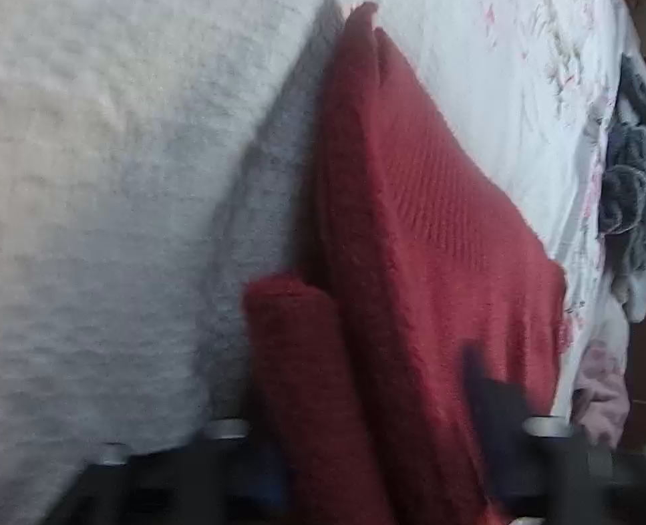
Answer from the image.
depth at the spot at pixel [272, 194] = 10 cm
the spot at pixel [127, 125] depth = 7 cm
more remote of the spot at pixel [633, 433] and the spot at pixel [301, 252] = the spot at pixel [633, 433]
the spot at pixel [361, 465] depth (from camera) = 7 cm
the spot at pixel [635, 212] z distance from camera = 61 cm
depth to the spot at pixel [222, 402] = 9 cm
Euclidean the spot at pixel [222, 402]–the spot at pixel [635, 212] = 81 cm
